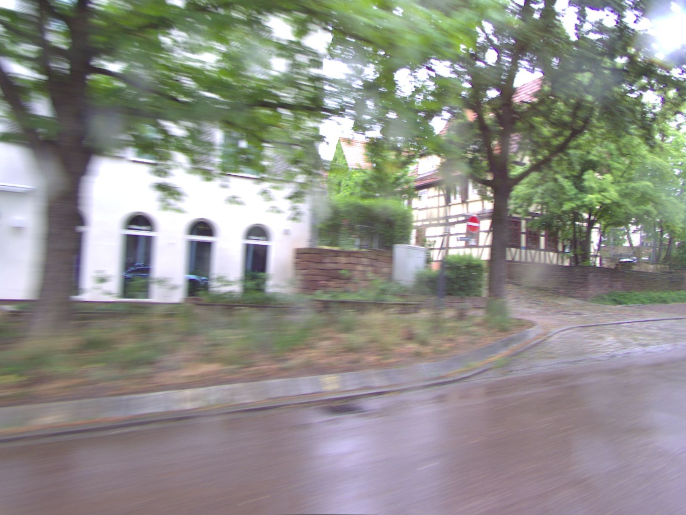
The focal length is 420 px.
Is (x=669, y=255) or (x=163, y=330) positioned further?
(x=669, y=255)

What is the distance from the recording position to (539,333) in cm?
936

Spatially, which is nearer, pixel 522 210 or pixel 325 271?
pixel 325 271

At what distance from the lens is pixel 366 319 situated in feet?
23.7

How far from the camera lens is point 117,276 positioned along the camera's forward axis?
38.5 ft

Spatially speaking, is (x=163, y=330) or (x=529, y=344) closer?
(x=163, y=330)

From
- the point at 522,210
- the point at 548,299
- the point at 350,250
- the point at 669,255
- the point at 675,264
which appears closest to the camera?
the point at 350,250

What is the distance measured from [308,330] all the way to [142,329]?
8.13ft

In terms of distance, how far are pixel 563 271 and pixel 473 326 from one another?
1324cm

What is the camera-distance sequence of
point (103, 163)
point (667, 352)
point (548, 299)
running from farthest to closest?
point (548, 299)
point (103, 163)
point (667, 352)

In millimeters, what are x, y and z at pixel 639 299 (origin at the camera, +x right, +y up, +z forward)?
(12599, -1737, 18326)

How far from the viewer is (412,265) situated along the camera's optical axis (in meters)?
15.2

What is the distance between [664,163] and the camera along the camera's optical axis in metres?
17.4

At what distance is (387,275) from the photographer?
49.2ft

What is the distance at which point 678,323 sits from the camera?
1205 cm

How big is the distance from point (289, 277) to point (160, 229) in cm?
403

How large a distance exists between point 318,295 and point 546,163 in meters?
7.39

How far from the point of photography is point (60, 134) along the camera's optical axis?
5847 mm

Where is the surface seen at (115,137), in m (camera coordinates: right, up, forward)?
(-3.48, 1.76, 6.35)

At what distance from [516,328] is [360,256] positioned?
19.7 feet

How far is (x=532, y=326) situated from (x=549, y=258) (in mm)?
15515

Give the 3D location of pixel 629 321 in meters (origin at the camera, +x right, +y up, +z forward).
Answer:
(8.15, -1.75, 12.27)

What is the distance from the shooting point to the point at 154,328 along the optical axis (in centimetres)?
631
